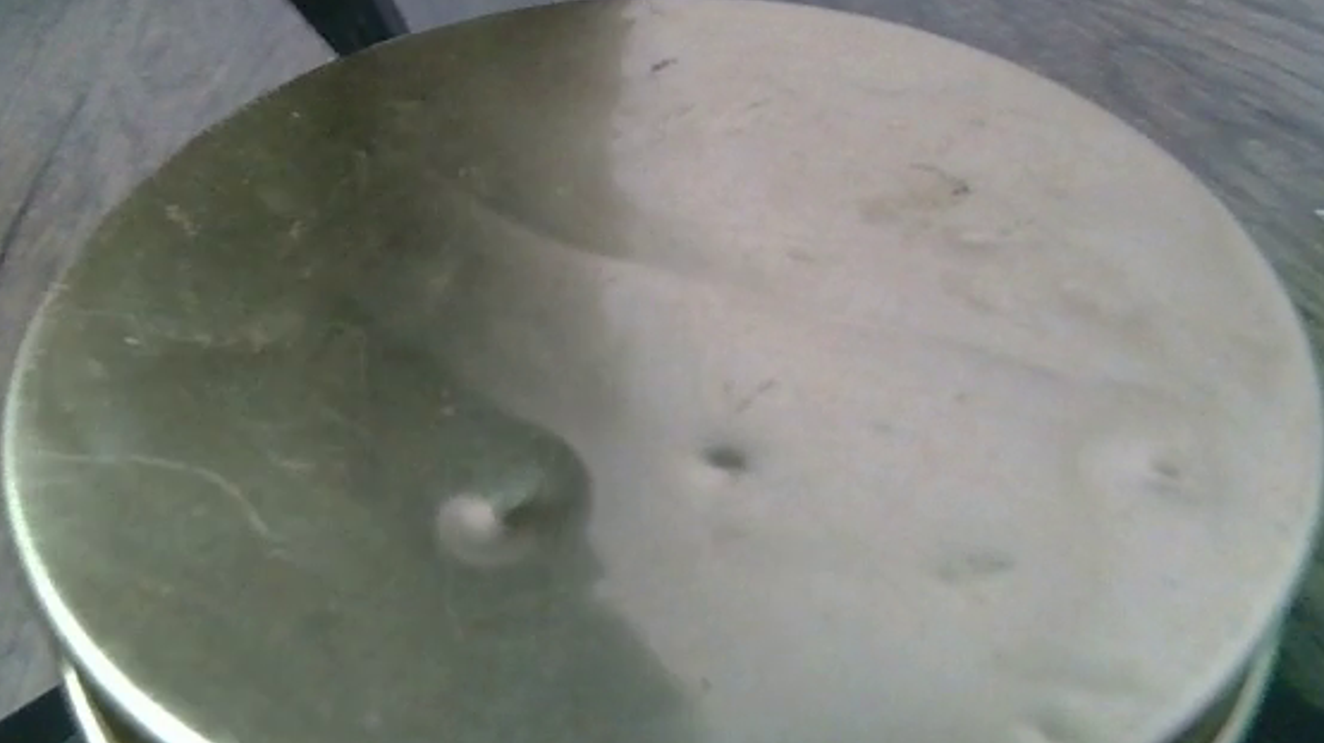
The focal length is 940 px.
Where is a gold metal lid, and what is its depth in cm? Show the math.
Location: (679, 428)
Endpoints: (8, 428), (1322, 434)
Apparent span = sqrt((1322 - 8)^2 + (434 - 428)^2) = 1314 px
Physical span ≈ 7.4 cm
Depth = focal length * physical span / apparent span = 940 * 7.4 / 1314 = 5.3 cm
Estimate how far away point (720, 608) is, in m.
0.044
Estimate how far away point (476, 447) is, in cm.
5.2
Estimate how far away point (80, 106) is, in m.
0.223
